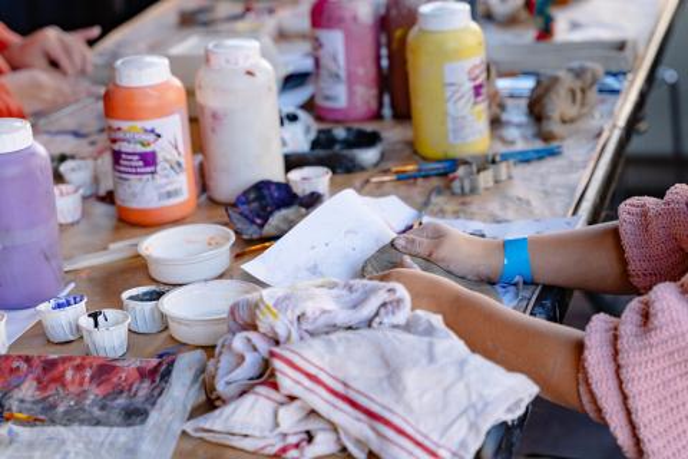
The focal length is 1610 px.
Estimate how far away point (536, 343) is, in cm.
146.4
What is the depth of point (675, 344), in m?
1.40
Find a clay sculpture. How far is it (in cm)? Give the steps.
Position in the image: (565, 98)
Edge pixels: (539, 134), (595, 63)
Size in the image = sqrt((595 - 539)^2 + (134 - 63)^2) = 90 px
Physical size ≈ 11.5 cm
Distance from the camera = focal length * physical size / size in the image = 1610 * 11.5 / 90 = 205.7 cm
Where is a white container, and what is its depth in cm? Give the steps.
Position in the image: (238, 118)
Edge pixels: (232, 201), (234, 39)
Size in the image = sqrt((234 - 232)^2 + (201 - 39)^2) = 162 px
Physical size ≈ 18.5 cm
Distance from the camera = focal length * physical size / size in the image = 1610 * 18.5 / 162 = 183.9 cm
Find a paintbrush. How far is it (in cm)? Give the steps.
Position in the image: (412, 175)
Edge pixels: (369, 181), (455, 169)
Size in the image = sqrt((455 - 369)^2 + (181 - 169)^2) = 87 px
Physical size ≈ 10.4 cm
Distance from the camera = focal length * physical size / size in the image = 1610 * 10.4 / 87 = 192.5 cm
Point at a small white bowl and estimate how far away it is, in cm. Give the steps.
Position in the image: (202, 310)
Edge pixels: (169, 327), (252, 284)
Size in the image = sqrt((252 - 169)^2 + (327 - 284)^2) = 93 px
Physical size ≈ 9.2 cm
Distance from the camera = focal length * physical size / size in the image = 1610 * 9.2 / 93 = 159.3 cm
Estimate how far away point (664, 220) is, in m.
1.59
